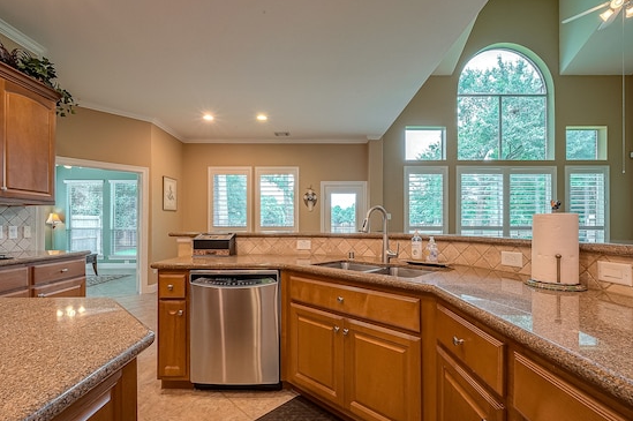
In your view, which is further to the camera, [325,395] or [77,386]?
[325,395]

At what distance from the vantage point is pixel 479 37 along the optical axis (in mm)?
5854

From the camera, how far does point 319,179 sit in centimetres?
587

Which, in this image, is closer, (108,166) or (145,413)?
(145,413)

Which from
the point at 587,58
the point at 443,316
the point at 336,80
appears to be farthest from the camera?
the point at 587,58

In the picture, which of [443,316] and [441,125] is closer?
[443,316]

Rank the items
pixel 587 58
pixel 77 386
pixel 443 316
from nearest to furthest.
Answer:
pixel 77 386
pixel 443 316
pixel 587 58

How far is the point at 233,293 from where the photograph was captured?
1904 millimetres

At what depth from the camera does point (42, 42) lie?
2694mm

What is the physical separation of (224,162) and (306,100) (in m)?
2.49

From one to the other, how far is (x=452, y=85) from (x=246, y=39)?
14.9 feet

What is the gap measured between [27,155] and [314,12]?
2.52m

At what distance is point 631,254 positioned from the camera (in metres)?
1.09

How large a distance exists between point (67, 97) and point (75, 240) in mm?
6020

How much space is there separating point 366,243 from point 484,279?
3.33 ft

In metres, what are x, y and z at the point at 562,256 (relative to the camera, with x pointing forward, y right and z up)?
(1.21, 0.99, -0.19)

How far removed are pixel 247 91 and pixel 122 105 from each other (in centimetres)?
183

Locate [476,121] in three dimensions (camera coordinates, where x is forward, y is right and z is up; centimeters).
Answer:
(586, 308, 170)

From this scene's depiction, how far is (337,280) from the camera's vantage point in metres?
1.67

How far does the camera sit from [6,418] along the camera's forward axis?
0.39m

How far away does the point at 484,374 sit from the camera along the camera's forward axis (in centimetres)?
96

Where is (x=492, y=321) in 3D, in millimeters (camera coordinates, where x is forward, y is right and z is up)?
(894, 533, -338)

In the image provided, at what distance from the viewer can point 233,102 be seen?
4044mm
